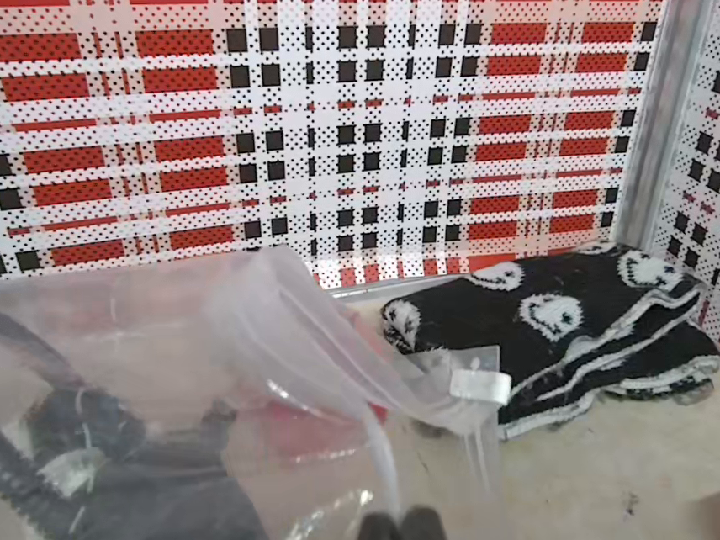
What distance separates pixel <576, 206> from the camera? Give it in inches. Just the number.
30
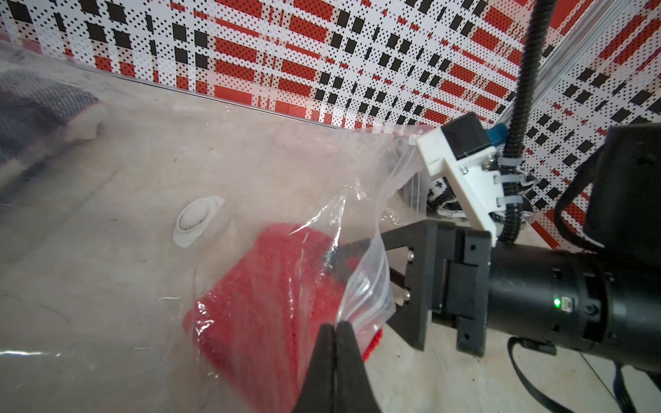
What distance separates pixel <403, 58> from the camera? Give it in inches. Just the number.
19
